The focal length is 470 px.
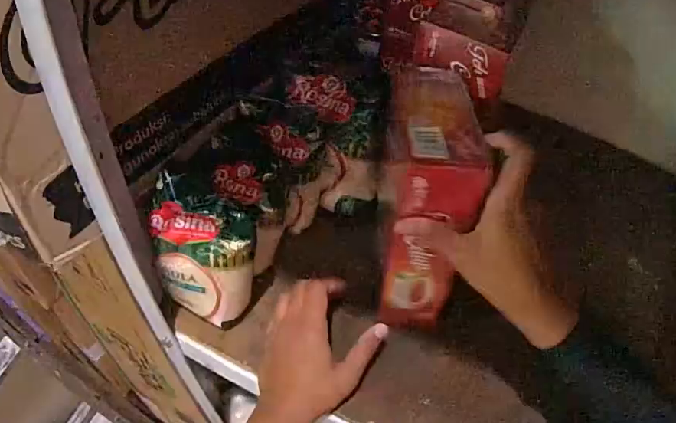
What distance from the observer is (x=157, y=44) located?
331mm

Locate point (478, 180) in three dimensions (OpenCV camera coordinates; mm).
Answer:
(98, -23, 321)

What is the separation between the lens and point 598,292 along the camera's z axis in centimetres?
44.9

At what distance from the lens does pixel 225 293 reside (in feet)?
1.328

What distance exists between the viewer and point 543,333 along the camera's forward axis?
306mm

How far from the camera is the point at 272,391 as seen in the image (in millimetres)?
373

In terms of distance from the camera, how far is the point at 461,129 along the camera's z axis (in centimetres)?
33.8

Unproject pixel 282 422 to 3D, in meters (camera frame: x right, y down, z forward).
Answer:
(-0.045, 0.170, 0.352)

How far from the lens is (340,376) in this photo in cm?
37.1

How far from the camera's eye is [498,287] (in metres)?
0.315

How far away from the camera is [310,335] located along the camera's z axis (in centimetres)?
38.4
